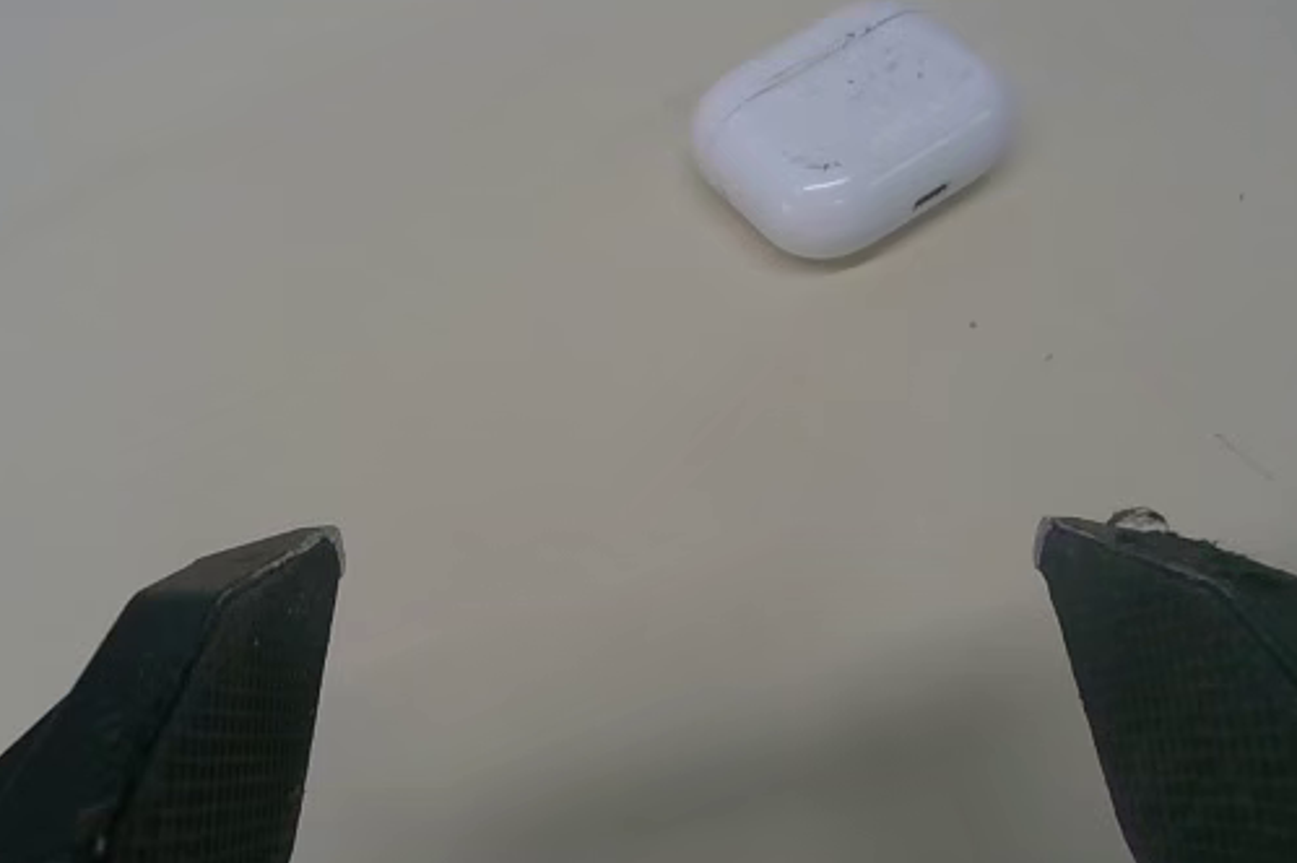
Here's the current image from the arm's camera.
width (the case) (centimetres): 5
